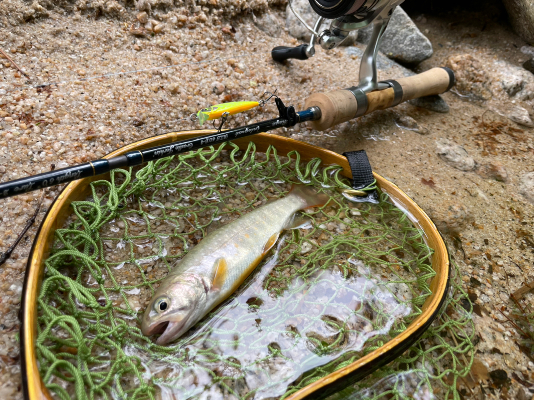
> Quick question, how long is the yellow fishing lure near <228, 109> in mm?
82 mm
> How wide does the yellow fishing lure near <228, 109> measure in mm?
12 mm
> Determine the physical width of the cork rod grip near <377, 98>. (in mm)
23 mm
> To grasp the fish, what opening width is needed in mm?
48 mm
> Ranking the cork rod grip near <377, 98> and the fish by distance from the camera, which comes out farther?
The cork rod grip
